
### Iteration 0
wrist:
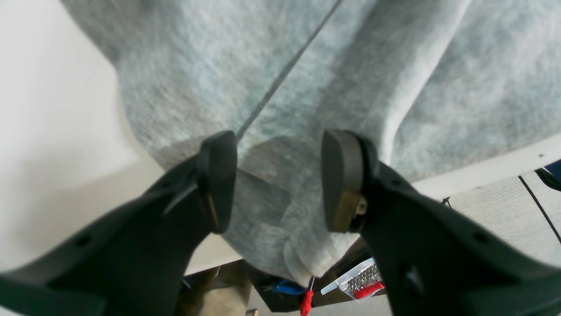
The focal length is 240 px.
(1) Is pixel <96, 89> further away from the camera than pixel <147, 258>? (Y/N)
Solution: Y
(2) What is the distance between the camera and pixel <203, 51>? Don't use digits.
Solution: eleven centimetres

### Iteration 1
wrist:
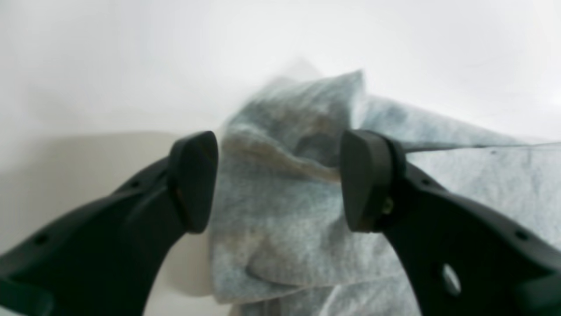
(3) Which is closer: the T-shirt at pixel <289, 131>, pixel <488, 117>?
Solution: the T-shirt at pixel <289, 131>
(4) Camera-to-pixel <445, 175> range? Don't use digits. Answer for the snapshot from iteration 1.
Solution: fifteen centimetres
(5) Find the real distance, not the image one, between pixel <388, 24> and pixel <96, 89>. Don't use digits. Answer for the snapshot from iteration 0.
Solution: fifteen centimetres
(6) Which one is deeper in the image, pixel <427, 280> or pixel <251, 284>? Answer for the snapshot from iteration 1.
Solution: pixel <251, 284>
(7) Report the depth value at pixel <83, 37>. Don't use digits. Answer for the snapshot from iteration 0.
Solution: twelve centimetres
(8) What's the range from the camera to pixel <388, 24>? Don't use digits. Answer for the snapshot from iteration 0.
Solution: nine centimetres
